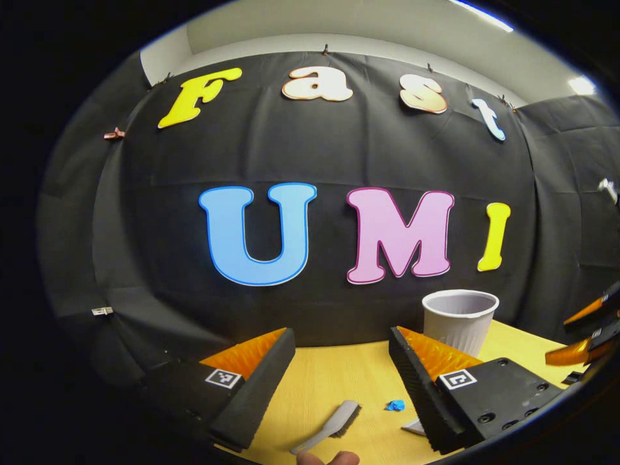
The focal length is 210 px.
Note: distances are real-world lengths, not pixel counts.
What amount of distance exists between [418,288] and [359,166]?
0.441 metres

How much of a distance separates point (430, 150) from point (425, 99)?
265 millimetres

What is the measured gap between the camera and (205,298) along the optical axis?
0.535m

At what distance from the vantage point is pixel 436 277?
52.8cm

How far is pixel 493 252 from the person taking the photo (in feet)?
1.696

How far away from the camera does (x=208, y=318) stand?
542 mm

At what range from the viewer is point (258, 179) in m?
0.528

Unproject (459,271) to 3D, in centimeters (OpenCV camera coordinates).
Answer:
(47.4, 14.4, 52.4)

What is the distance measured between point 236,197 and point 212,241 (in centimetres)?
14.7

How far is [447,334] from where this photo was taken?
1.199 feet

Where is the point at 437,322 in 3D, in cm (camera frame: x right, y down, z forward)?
(30.0, 25.2, 38.5)

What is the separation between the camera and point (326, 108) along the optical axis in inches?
21.04

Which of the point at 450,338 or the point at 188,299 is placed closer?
the point at 450,338

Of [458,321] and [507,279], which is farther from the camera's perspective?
[507,279]

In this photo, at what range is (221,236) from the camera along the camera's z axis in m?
0.521

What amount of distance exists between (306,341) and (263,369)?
57.9 centimetres

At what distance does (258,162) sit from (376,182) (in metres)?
0.330

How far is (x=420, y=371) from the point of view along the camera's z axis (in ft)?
0.226

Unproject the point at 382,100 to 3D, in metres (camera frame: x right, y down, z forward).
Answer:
(0.216, -0.504, 0.524)

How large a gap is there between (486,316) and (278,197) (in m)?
0.625

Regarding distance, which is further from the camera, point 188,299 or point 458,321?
point 188,299
